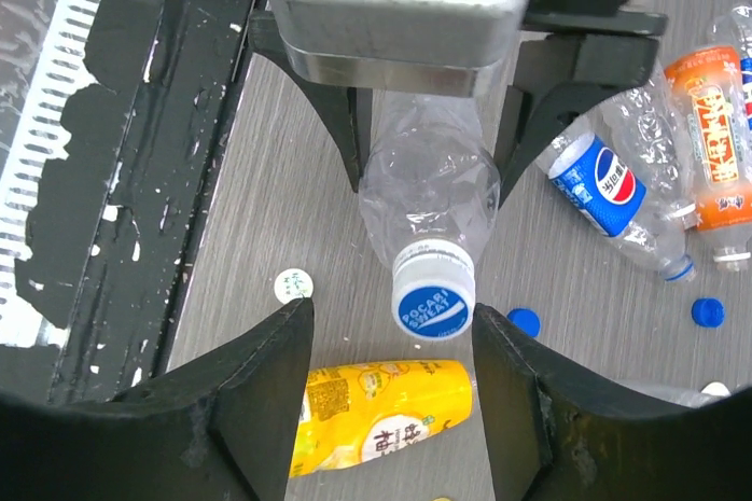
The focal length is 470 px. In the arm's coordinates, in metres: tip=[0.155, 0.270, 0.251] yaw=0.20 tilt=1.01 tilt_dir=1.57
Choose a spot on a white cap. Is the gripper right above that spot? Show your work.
White cap: at (432, 302)
Going straight down, the gripper lands at: (306, 309)
Offset right in the picture: about 0.017 m
Offset up in the picture: about 0.004 m
Picture right, in the arm's axes = (cos(yaw), sin(yaw)) = (cos(0.20), sin(0.20)) = (0.980, 0.199)
Picture up, in the arm's axes = (-sin(yaw), cos(yaw)) = (-0.199, 0.980)
Move = offset right * picture right + offset up * picture up = 0.017 * (0.980, 0.199) + 0.004 * (-0.199, 0.980) = (0.016, 0.007) m
New position = tip + move = (0.155, 0.270) + (0.016, 0.007) = (0.171, 0.277) m
Distance to move = sqrt(0.016^2 + 0.007^2) = 0.017 m
Lined up (within 0.02 m)? 0.017 < 0.02, so yes
